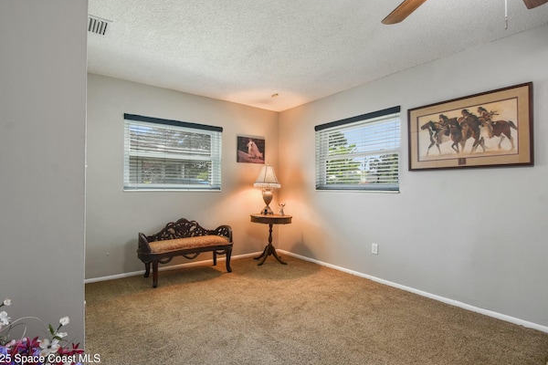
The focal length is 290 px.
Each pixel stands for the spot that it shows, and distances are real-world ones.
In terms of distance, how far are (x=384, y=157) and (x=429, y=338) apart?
6.49 ft

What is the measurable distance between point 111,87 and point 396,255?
12.7 feet

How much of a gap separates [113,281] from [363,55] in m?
3.69

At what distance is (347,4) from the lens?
2.07m

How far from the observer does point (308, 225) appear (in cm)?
442

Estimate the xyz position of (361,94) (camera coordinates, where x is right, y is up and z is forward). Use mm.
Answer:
(1107, 1121, 3726)

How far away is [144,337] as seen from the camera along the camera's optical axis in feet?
6.99

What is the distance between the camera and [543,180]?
232 cm

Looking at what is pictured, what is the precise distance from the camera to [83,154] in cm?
114

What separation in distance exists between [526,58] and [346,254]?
2.67 metres

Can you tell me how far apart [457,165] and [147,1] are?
2955 mm

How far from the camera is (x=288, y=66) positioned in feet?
10.3

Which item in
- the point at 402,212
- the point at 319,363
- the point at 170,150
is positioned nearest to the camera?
the point at 319,363

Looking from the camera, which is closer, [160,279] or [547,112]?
[547,112]

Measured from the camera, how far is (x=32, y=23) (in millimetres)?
1048

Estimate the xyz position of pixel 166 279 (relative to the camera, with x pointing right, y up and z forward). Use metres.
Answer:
(-1.28, -1.16, 3.47)

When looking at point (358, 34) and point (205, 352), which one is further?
point (358, 34)

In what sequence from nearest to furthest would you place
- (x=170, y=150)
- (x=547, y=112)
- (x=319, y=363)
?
1. (x=319, y=363)
2. (x=547, y=112)
3. (x=170, y=150)

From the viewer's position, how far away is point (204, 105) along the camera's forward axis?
166 inches

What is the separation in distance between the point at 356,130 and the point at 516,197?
6.08 feet

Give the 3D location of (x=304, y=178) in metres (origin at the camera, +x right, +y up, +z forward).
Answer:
(0.47, 0.06, 4.51)

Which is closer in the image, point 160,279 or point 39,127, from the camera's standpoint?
point 39,127

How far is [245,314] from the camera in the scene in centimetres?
255
